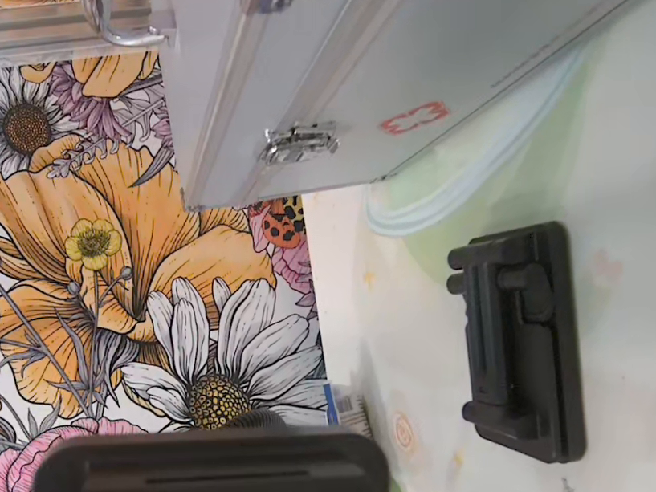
Question: i need the depth for point [409, 432]
[A] 465 mm [B] 892 mm
Answer: [A] 465 mm

Question: For the log: distance between point [279, 323] and point [185, 223]?
[A] 74 mm [B] 166 mm [C] 111 mm
Answer: [B] 166 mm

Question: So is point [118, 88] further from the camera than 1000 mm, would you say?
[A] No [B] Yes
Answer: [A] No

Question: Okay, point [185, 223] versus point [597, 270]: which one's closer to the camera?
[A] point [185, 223] [B] point [597, 270]
Answer: [B] point [597, 270]

Question: Can you tell how far point [279, 323] is from the camera?
[A] 685 mm [B] 1214 mm
Answer: [A] 685 mm

